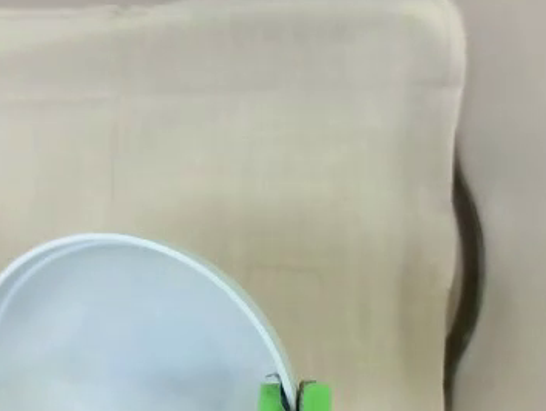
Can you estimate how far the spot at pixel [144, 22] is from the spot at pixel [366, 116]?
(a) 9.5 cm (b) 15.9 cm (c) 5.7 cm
b
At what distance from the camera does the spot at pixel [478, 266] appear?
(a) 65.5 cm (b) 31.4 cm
b
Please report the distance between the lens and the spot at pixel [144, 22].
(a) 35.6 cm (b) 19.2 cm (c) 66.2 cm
a
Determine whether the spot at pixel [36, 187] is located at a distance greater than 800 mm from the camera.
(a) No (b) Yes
a
